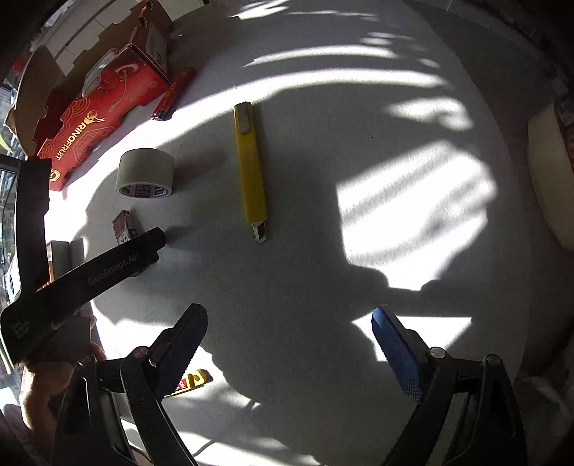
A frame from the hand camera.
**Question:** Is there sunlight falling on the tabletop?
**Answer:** Yes, in bright patches

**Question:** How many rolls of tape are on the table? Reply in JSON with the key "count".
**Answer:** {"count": 1}

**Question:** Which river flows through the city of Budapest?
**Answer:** The Danube flows through Budapest.

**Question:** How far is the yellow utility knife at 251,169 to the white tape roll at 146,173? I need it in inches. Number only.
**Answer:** 3.5

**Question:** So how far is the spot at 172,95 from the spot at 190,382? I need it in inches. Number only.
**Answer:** 12.2

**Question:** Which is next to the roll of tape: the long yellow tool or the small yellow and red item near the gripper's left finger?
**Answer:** The long yellow tool

